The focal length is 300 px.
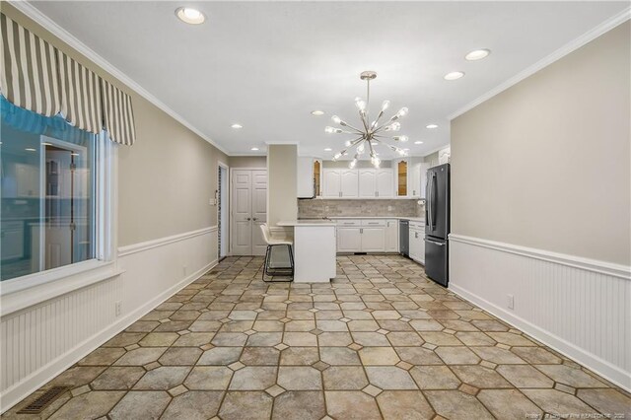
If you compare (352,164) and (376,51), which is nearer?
(376,51)

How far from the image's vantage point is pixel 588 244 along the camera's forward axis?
2266 millimetres

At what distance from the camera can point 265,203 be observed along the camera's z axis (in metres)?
7.21

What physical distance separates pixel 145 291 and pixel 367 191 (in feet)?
18.3

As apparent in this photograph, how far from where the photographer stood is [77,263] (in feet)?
8.30

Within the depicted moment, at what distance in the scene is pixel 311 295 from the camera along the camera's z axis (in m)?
4.11

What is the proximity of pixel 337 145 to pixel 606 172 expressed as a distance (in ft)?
14.8

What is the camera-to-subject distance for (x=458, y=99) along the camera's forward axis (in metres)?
3.56

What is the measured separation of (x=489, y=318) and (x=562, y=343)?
0.78 m

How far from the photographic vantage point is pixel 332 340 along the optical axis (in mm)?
2721

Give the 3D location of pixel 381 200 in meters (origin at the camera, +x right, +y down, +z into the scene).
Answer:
(1.74, -0.25, 8.05)

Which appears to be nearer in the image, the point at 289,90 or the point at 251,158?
the point at 289,90

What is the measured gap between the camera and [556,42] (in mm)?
2336

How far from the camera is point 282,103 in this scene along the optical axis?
146 inches

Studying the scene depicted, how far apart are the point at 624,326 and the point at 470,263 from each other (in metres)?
1.75

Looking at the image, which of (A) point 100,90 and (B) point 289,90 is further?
(B) point 289,90

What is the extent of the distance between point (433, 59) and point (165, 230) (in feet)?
11.7

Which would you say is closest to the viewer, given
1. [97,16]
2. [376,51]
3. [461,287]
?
[97,16]

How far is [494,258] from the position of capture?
331cm

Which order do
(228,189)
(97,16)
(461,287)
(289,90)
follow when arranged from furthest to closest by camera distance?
(228,189), (461,287), (289,90), (97,16)

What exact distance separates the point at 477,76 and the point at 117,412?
3886mm

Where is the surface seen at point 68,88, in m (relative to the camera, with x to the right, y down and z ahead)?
(-1.80, -0.89, 2.20)

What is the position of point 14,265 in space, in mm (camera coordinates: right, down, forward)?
(-1957, 362, 1966)
